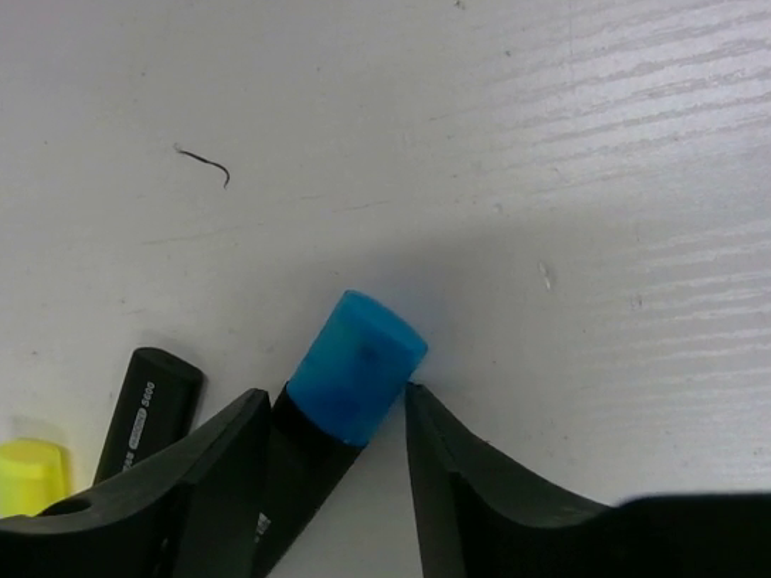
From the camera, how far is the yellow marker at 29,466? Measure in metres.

0.187 metres

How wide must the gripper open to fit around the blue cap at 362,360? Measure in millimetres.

25 millimetres

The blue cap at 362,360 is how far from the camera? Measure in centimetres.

13.9 centimetres

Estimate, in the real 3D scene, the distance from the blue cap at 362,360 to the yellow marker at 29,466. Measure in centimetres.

12.8 centimetres

